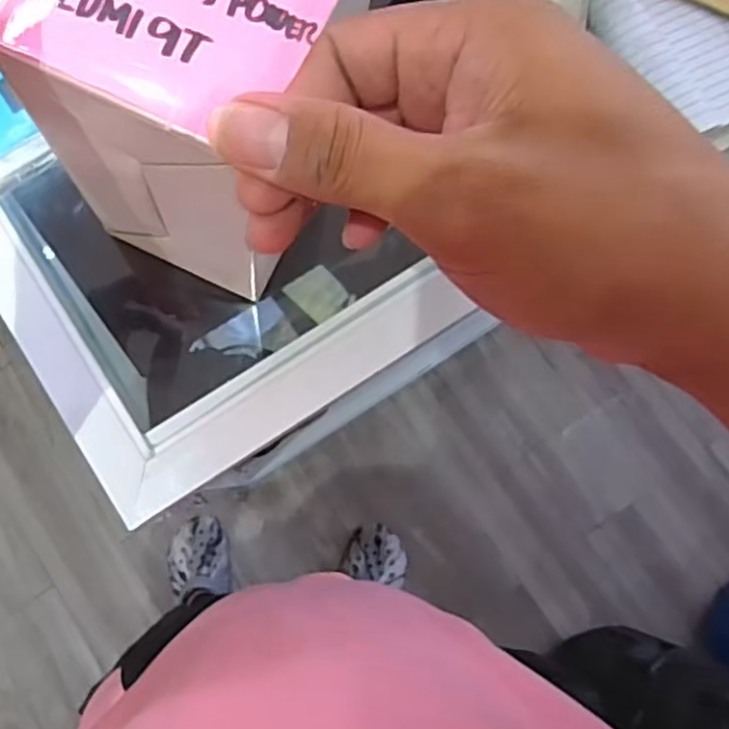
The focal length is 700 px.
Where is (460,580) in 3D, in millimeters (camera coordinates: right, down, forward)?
(171, 420, 1429)

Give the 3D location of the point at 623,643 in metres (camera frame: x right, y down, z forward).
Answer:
(0.414, 0.466, 1.272)

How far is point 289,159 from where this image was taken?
0.571ft

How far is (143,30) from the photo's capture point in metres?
0.203

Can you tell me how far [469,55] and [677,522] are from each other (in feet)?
4.725

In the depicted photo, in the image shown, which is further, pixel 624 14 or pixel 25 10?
pixel 624 14

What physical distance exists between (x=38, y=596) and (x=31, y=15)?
1348 millimetres

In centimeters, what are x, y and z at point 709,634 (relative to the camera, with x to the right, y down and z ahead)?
(61.8, 50.2, 144.2)

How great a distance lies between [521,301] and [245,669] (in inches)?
9.93

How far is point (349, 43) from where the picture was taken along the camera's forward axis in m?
0.183

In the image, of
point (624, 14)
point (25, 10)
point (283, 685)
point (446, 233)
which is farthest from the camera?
point (624, 14)

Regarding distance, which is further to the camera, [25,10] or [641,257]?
[25,10]

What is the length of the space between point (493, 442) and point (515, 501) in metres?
0.124

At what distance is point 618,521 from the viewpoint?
57.56 inches

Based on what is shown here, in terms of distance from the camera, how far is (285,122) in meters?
0.173

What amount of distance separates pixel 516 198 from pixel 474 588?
4.495 feet

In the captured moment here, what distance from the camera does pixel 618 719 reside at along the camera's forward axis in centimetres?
103.5

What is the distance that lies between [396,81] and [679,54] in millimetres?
278

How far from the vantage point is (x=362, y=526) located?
1385mm

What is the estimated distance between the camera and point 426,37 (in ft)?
0.575

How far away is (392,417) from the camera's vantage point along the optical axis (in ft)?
4.705

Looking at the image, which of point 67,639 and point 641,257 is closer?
point 641,257

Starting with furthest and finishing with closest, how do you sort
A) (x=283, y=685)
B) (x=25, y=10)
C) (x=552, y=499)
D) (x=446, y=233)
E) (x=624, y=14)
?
(x=552, y=499)
(x=624, y=14)
(x=283, y=685)
(x=25, y=10)
(x=446, y=233)
